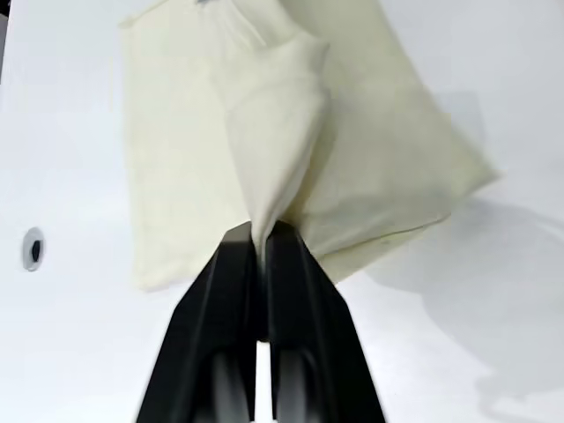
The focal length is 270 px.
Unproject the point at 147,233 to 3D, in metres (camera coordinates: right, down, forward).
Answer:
(-0.130, 0.010, 0.260)

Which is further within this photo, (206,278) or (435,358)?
(435,358)

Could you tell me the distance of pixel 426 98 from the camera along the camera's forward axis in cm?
16.3

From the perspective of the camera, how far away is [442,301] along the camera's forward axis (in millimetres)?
150

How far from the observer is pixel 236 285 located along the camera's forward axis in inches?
2.49

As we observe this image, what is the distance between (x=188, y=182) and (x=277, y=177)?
0.592ft

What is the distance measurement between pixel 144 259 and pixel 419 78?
268 millimetres

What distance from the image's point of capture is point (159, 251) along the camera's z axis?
24.9 cm

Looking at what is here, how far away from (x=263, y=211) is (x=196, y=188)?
0.173 metres

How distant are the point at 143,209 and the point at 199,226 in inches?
3.20

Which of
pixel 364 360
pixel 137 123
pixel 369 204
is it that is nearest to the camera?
pixel 364 360

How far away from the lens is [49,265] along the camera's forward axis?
323 millimetres

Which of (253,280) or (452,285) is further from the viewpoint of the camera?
(452,285)

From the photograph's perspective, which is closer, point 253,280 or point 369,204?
point 253,280

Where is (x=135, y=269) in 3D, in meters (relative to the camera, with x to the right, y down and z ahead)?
(-0.141, 0.044, 0.260)

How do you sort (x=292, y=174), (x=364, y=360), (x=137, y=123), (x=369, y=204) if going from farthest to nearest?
(x=137, y=123), (x=369, y=204), (x=292, y=174), (x=364, y=360)

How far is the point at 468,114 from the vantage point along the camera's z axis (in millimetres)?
157

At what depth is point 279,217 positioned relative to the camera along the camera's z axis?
0.082 metres

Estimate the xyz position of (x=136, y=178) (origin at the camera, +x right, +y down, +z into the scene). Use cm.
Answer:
(-15.2, -4.8, 28.1)

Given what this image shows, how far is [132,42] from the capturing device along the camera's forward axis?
0.322 metres

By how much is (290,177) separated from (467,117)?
13.7 cm

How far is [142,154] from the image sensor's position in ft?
0.926
